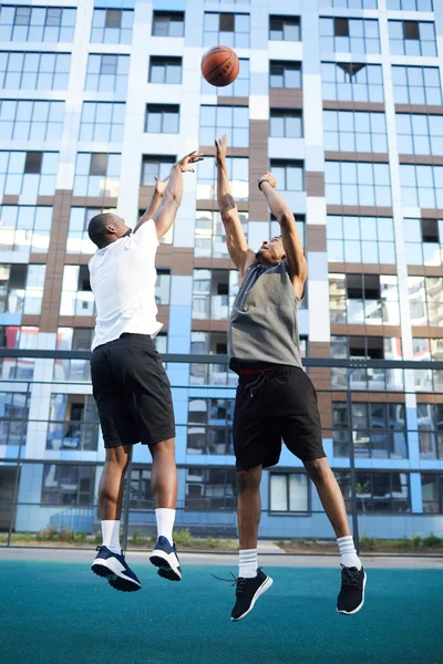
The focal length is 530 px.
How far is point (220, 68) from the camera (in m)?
3.592
